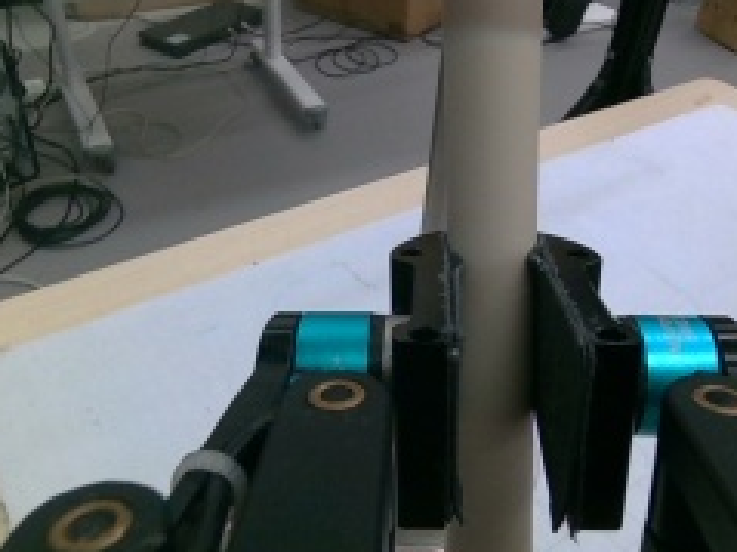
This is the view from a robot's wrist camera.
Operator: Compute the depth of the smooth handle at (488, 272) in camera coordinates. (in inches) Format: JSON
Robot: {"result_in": 3.8}
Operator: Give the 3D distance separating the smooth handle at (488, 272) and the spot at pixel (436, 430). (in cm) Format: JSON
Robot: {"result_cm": 2.8}
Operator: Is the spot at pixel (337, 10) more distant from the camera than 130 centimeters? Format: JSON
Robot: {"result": true}
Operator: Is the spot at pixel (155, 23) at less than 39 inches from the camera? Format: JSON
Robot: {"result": false}
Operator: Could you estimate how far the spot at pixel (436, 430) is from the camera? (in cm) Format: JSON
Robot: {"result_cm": 7.7}
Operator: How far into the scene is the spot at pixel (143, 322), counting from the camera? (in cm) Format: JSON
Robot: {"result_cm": 46.7}
